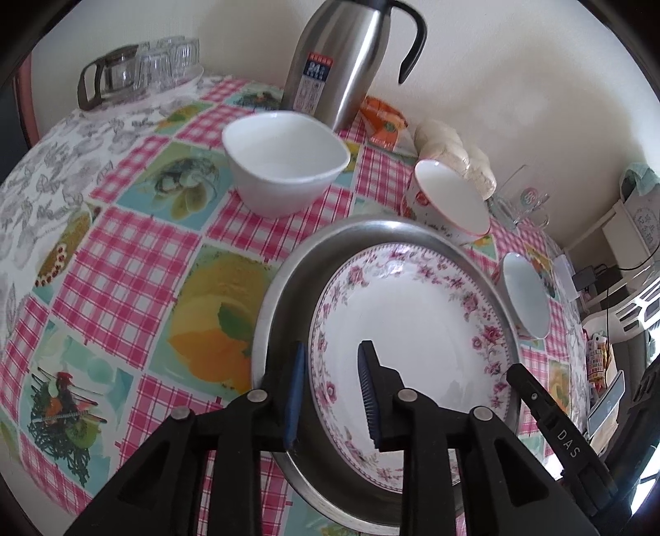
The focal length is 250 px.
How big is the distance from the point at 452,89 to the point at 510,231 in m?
0.311

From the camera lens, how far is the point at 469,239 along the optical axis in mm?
237

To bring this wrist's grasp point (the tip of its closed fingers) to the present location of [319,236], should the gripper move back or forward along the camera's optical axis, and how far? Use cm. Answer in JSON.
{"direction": "forward", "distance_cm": 3.2}

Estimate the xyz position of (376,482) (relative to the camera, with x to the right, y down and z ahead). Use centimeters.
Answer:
(2.5, 10.5, 10.2)

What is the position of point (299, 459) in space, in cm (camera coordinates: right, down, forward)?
(-1.4, 8.4, 9.9)

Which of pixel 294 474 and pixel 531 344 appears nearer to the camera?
pixel 294 474

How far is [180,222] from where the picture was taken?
0.201 meters

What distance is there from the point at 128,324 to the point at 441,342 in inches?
10.16

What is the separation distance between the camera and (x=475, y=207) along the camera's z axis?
10.79 inches

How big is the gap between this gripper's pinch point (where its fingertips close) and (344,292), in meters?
0.048

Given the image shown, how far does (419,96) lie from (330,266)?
46.6 centimetres

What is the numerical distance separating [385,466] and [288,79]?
0.465 m

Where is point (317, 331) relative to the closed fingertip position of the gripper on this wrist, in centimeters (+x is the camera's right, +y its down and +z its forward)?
(-0.6, -0.9, 0.5)

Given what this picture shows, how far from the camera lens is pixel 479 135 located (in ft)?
1.350

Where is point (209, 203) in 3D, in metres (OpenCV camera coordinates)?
(-0.117, -0.078, 0.220)

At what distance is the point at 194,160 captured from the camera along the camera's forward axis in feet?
0.783

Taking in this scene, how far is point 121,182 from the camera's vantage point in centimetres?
19.7

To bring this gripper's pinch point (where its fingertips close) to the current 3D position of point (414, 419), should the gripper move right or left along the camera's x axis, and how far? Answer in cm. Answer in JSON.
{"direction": "right", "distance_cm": 2.5}

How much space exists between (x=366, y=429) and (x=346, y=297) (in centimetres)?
8.9

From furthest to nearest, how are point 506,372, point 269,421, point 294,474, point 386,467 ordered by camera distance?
1. point 506,372
2. point 386,467
3. point 294,474
4. point 269,421

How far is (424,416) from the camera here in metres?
0.064

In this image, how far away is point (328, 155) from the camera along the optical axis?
0.230m

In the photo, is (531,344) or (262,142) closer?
(262,142)

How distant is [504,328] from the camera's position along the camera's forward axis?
0.642ft

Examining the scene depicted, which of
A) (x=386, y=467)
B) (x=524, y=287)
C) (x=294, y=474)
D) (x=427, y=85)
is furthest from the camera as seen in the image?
(x=427, y=85)

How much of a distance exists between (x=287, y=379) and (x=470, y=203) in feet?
1.011

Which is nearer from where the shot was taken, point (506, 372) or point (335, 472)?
point (335, 472)
